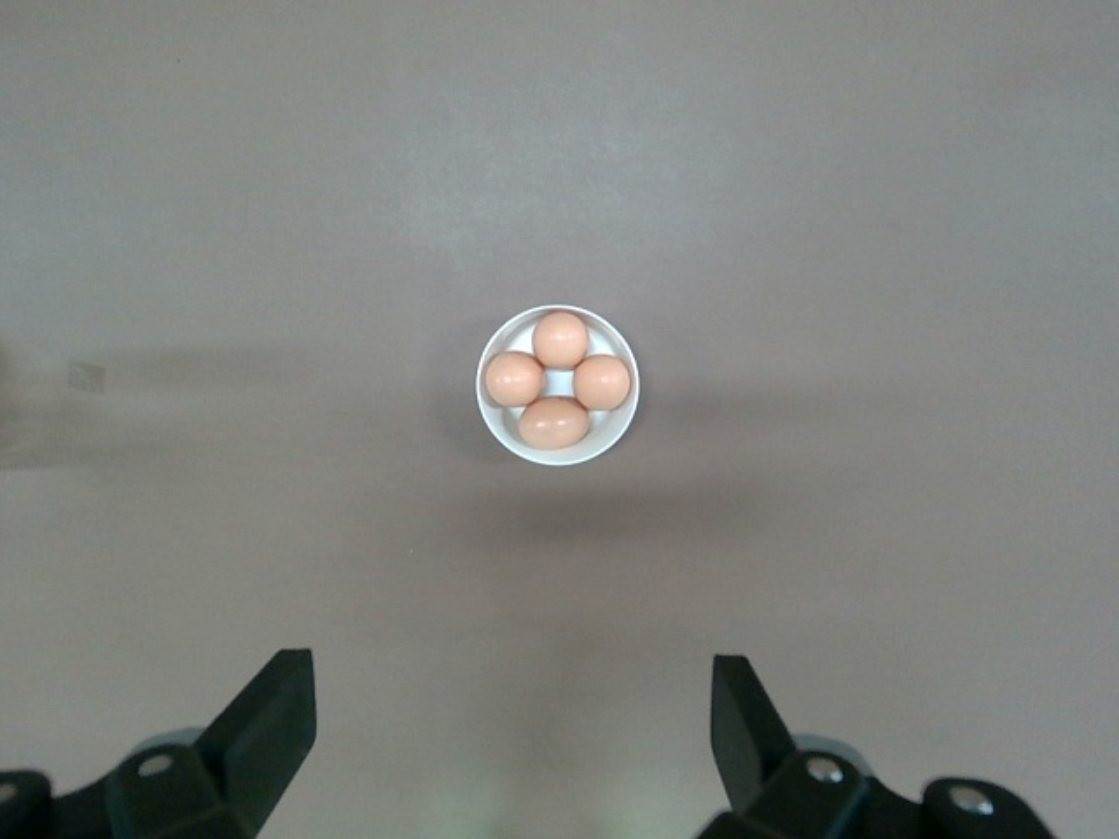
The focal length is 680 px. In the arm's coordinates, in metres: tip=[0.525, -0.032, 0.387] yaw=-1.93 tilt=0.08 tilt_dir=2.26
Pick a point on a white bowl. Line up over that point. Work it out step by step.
White bowl: pixel (514, 336)
Going straight down, the gripper lands at: (563, 414)
Error right in the image ≈ -0.037 m
Error up in the image ≈ 0.057 m
Image right, in the arm's axes = (cos(yaw), sin(yaw)) = (cos(-1.93), sin(-1.93)) = (-0.352, -0.936)
Image up, in the arm's axes = (-sin(yaw), cos(yaw)) = (0.936, -0.352)
Move = error right × image right + error up × image up = -0.037 × (-0.352, -0.936) + 0.057 × (0.936, -0.352) = (0.066, 0.015) m
Goal = tip + move = (0.525, -0.032) + (0.066, 0.015) = (0.591, -0.017) m
Length of the move = √(0.066² + 0.015²) = 0.068 m
Lined up before moving (within 0.02 m)? 0.068 ≥ 0.02, so no
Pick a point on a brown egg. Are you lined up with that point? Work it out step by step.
Brown egg: pixel (553, 423)
Going straight down, the gripper lands at: (563, 414)
Error right in the image ≈ -0.008 m
Error up in the image ≈ -0.006 m
Image right, in the arm's axes = (cos(yaw), sin(yaw)) = (cos(-1.93), sin(-1.93)) = (-0.352, -0.936)
Image up, in the arm's axes = (-sin(yaw), cos(yaw)) = (0.936, -0.352)
Move = error right × image right + error up × image up = -0.008 × (-0.352, -0.936) + (-0.006) × (0.936, -0.352) = (-0.003, 0.010) m
Goal = tip + move = (0.525, -0.032) + (-0.003, 0.010) = (0.522, -0.022) m
Length of the move = √((-0.003)² + 0.010²) = 0.010 m
Lined up (within 0.02 m)? 0.010 < 0.02, so yes
